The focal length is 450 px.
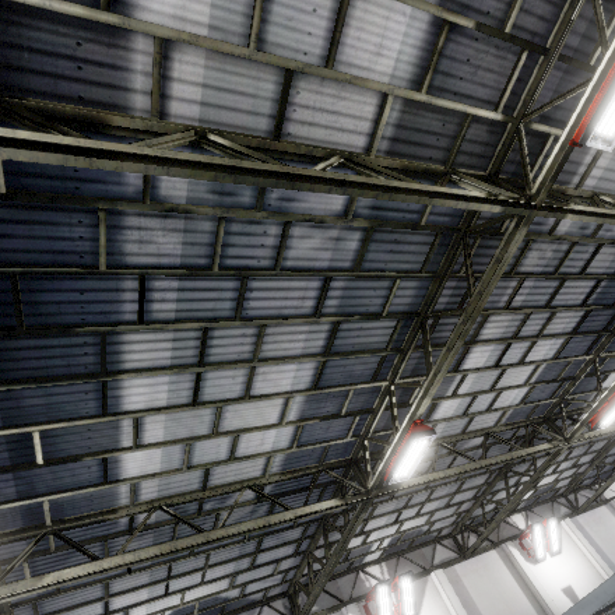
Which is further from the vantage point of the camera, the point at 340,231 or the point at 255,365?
the point at 255,365

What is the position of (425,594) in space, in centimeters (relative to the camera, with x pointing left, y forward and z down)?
(-450, 1659, 1087)

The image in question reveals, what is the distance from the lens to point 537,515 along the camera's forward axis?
20.7 meters

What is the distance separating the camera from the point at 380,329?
8754 millimetres

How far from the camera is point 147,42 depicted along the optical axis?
464cm

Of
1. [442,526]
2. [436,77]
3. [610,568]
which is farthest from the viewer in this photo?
[610,568]

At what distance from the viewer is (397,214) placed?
23.4 ft

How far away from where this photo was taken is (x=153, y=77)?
4.78 meters

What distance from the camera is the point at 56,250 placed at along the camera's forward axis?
561 cm

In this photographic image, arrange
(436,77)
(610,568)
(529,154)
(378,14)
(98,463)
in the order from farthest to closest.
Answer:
(610,568)
(98,463)
(529,154)
(436,77)
(378,14)

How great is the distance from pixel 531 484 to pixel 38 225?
642 inches

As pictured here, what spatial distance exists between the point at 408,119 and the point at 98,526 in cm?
959

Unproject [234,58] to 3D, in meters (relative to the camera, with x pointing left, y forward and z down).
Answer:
(0.79, 4.99, -2.74)

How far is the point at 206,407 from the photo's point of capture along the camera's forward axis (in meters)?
8.20

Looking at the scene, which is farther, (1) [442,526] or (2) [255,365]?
(1) [442,526]

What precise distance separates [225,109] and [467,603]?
62.7 ft

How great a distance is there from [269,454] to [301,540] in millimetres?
5115

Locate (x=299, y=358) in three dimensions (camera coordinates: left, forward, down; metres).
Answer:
(0.12, 8.31, 0.95)

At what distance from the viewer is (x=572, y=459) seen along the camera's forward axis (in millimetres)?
18884

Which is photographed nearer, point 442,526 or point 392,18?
point 392,18

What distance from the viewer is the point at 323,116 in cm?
573

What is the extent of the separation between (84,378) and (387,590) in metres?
13.8

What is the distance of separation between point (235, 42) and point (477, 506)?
1832 cm
